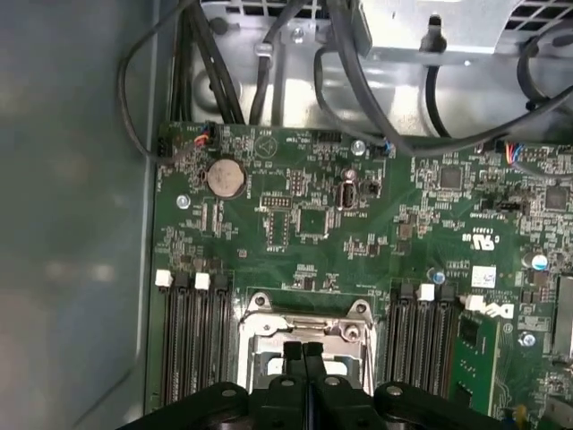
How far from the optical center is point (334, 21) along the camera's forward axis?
125 millimetres

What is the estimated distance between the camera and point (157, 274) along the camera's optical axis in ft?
0.59

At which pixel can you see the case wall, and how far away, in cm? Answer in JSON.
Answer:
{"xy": [72, 223], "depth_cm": 13.0}

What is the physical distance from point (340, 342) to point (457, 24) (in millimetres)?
153

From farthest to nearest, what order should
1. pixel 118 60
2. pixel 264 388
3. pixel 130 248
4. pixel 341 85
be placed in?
pixel 341 85
pixel 130 248
pixel 118 60
pixel 264 388

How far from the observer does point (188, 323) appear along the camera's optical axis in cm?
19.6

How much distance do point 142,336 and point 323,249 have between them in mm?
112

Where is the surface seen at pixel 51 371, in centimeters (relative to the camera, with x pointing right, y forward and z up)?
(-8.2, 12.3, -5.3)

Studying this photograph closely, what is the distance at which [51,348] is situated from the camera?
0.12m

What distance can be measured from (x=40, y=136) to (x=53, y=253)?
39mm

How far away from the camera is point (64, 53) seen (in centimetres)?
11.8

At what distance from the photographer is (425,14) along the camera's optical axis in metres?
0.11

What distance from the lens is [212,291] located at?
191 millimetres

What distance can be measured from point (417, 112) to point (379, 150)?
1.47 inches

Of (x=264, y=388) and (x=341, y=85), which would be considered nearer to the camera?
(x=264, y=388)

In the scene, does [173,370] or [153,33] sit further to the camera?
[173,370]

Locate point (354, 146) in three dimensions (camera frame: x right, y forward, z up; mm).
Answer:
(38, 192, 39)

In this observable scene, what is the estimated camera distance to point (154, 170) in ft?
0.64
